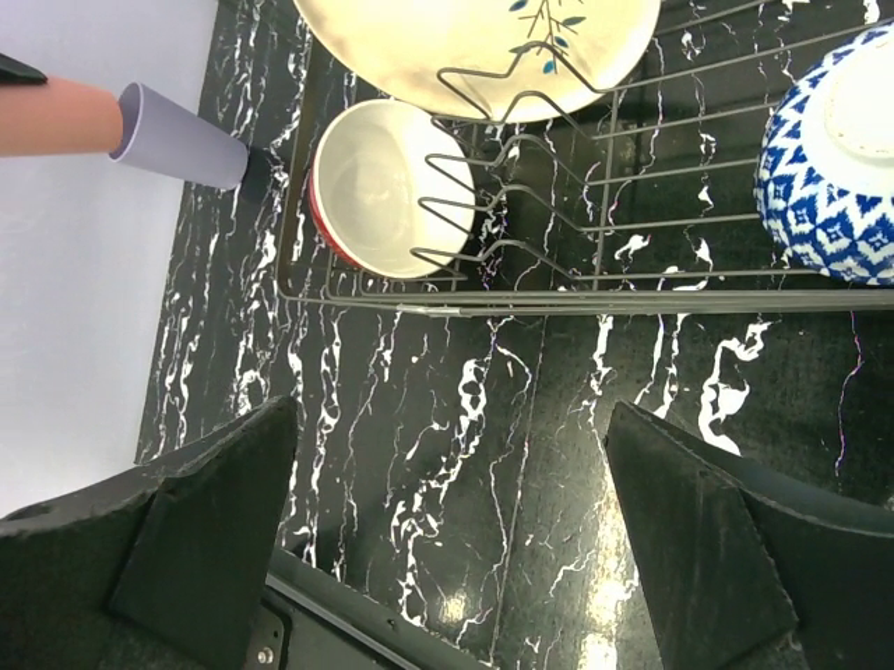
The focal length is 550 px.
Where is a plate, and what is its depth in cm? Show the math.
Pixel: (475, 42)
Endpoints: (340, 62), (637, 62)
Size in the image = 637 - 340 = 297 px
True size ≈ 19.2 cm
Distance from the camera = focal length * true size / size in the image = 550 * 19.2 / 297 = 35.6 cm
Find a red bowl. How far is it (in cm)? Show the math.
Pixel: (370, 182)
Endpoints: (313, 157), (472, 221)
Size in the image = sqrt((472 - 313)^2 + (221 - 157)^2) = 171 px
True size ≈ 11.6 cm
Distance from the camera = focal length * true size / size in the image = 550 * 11.6 / 171 = 37.3 cm
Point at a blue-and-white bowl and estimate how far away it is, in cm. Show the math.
Pixel: (831, 154)
Endpoints: (824, 56), (824, 272)
Size in the image = 272 - 56 = 216 px
True size ≈ 9.2 cm
Distance from the camera = focal length * true size / size in the image = 550 * 9.2 / 216 = 23.4 cm
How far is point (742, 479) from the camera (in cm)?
8.8
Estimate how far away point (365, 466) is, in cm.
45.9
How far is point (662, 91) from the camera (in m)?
0.342
